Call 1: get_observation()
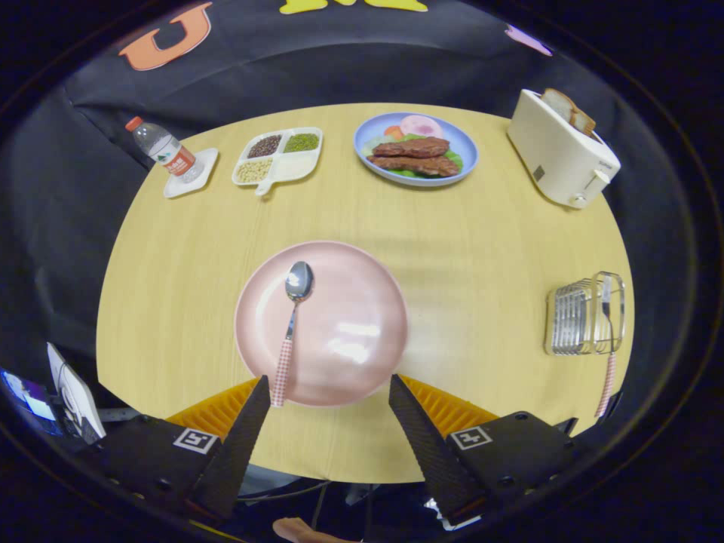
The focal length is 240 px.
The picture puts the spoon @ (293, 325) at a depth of 0.276 m.
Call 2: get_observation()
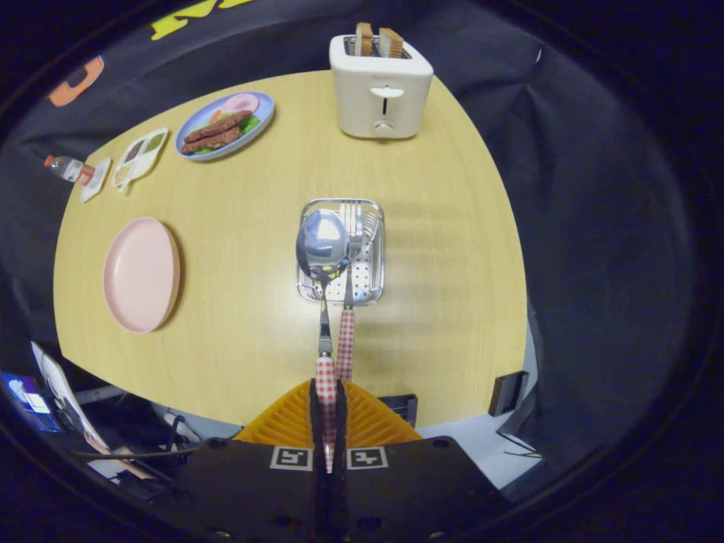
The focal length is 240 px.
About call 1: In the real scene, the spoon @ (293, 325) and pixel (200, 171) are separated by 0.392 m, point to point.
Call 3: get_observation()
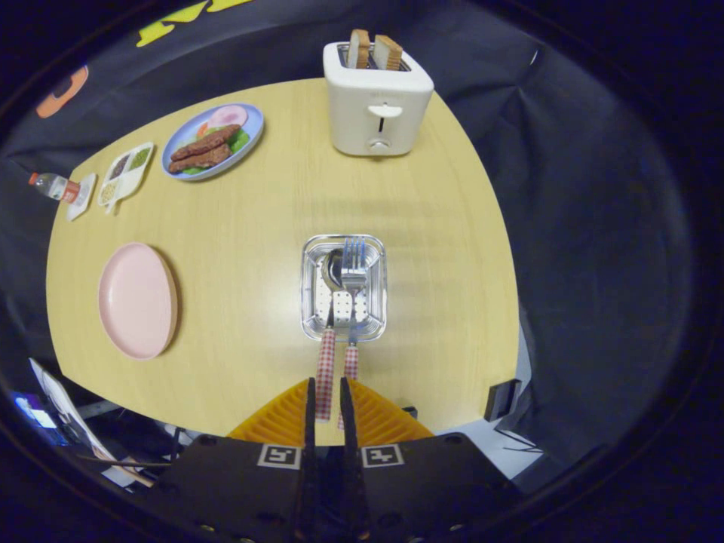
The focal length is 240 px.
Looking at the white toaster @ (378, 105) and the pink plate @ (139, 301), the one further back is the pink plate.
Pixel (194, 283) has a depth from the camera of 0.289 m.
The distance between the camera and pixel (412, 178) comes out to 0.334 m.
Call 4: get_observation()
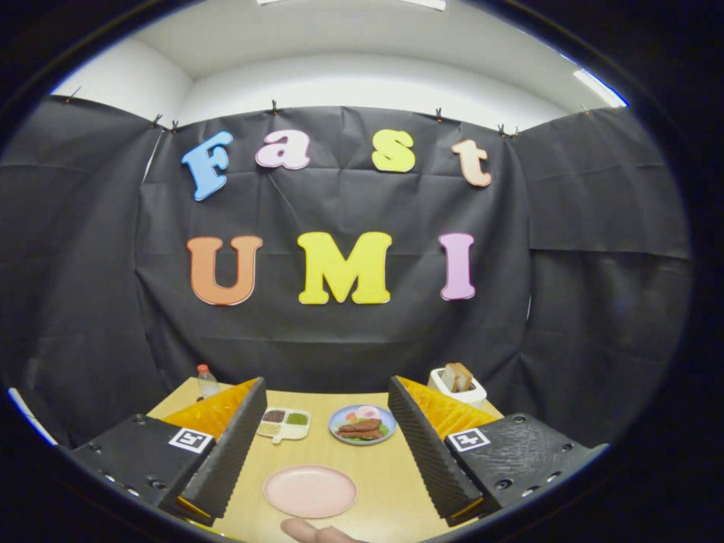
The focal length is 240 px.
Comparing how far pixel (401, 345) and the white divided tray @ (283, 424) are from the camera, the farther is pixel (401, 345).
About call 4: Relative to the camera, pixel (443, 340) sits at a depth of 0.949 m.
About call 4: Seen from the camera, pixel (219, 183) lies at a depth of 0.814 m.
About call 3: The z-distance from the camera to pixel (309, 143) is 0.334 m.
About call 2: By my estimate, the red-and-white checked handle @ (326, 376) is 0.123 m from the camera.
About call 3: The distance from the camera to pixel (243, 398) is 0.268 m.
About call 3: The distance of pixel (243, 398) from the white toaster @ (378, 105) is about 0.465 m.
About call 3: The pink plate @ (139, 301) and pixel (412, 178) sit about 0.489 m from each other.
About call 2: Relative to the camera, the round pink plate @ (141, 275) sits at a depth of 0.278 m.
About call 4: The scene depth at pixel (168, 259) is 0.755 m.
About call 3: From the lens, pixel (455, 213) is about 0.330 m away.
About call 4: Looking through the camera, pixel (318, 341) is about 0.872 m away.
